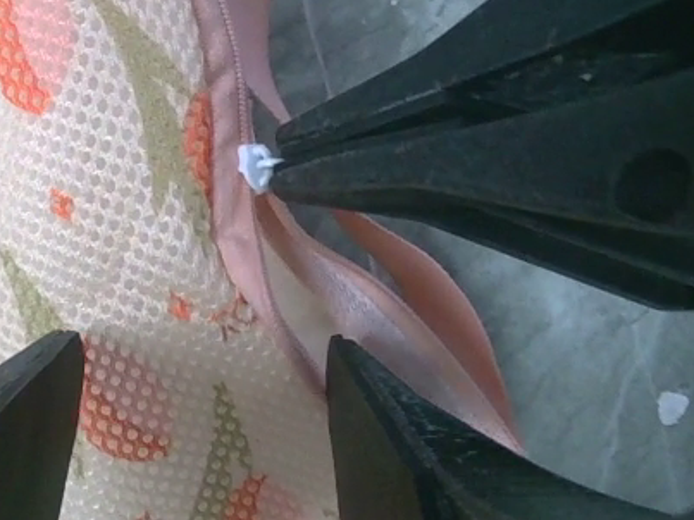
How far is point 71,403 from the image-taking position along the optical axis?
5.12 inches

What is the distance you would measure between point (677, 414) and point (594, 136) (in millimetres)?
177

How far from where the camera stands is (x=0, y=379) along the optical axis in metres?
0.105

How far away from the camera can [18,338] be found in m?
0.154

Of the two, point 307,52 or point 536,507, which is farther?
point 307,52

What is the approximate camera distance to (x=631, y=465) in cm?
24.3

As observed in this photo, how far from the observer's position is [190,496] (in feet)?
0.512

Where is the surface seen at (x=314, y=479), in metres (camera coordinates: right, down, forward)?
(-0.008, 0.048, 0.163)

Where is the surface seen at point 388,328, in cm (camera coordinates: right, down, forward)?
(0.8, 1.5, 16.7)

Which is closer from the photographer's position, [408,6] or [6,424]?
[6,424]

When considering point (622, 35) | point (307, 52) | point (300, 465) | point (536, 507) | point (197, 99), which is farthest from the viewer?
point (307, 52)

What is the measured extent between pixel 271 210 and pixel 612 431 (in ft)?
0.476

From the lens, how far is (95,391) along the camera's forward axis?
0.490ft

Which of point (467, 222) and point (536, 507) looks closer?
point (536, 507)

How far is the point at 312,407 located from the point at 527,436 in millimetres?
107

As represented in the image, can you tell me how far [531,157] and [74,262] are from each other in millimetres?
92

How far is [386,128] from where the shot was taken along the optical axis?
4.78 inches

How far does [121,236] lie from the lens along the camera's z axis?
0.143 meters

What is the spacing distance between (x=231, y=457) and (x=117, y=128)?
0.072m

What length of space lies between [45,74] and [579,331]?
0.172 m

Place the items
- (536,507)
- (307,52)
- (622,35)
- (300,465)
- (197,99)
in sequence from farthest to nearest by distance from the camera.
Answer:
(307,52) > (300,465) > (197,99) > (622,35) > (536,507)

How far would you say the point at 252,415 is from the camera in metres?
0.154

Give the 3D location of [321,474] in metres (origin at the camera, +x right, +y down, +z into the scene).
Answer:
(-0.006, 0.047, 0.164)
